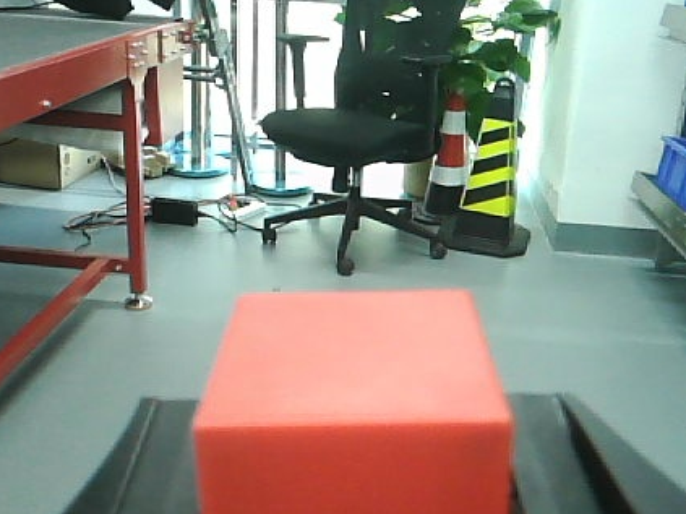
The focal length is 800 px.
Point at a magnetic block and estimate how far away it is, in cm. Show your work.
Pixel: (355, 420)
Opposite edges: (198, 468), (510, 468)
Span in the image = 510 − 198 = 312 px
Actual span ≈ 3.4 cm
Distance = focal length × actual span / span in the image = 800 × 3.4 / 312 = 8.7 cm
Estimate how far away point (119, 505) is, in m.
0.09
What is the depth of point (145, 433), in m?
0.10
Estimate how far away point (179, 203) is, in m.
3.04
